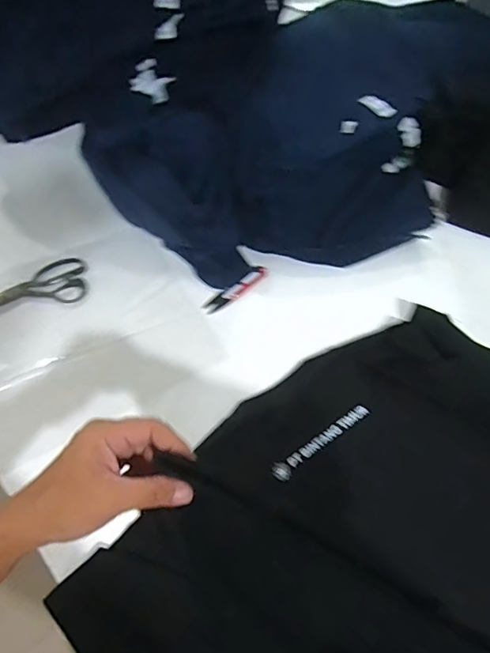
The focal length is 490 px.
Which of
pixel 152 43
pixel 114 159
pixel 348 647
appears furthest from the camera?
pixel 152 43

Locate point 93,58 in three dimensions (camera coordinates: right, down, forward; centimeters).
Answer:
(-26.4, -46.7, 86.0)

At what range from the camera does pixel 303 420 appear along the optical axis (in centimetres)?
67.0

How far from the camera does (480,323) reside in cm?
75.3

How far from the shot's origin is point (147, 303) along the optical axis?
2.472 feet

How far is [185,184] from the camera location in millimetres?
744

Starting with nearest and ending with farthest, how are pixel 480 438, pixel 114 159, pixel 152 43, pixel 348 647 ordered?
1. pixel 348 647
2. pixel 480 438
3. pixel 114 159
4. pixel 152 43

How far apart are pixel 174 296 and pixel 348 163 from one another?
1.287 feet

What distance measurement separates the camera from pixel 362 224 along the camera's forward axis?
33.75 inches

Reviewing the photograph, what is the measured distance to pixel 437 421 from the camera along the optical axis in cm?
68.6

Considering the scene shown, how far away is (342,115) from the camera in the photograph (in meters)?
0.865

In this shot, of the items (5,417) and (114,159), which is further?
(114,159)

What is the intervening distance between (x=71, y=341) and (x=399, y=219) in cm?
59.3

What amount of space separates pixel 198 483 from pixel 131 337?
0.238m

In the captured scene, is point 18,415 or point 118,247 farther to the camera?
point 118,247

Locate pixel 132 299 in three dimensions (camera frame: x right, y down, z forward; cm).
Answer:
(-17.2, -4.2, 75.3)

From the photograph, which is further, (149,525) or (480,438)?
(480,438)

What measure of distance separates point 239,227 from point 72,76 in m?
0.419

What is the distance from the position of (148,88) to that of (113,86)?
0.065 m

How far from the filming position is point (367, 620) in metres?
0.563

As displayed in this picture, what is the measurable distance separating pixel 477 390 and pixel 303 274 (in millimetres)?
309

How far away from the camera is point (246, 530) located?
23.77 inches

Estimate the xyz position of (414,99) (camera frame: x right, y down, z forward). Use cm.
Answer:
(30.3, -40.7, 88.1)
